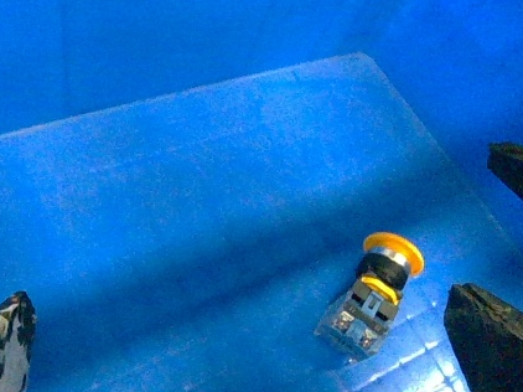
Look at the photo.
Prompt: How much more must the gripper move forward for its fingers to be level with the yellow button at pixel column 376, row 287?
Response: ~148 millimeters.

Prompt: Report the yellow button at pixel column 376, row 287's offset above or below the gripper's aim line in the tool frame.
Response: Down by 124 millimeters.

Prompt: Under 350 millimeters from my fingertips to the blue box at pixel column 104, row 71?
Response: Yes.

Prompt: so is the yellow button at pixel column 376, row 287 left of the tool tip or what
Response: No.

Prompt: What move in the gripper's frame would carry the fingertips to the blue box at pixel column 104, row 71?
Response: Left by 69 millimeters, down by 23 millimeters, forward by 235 millimeters.

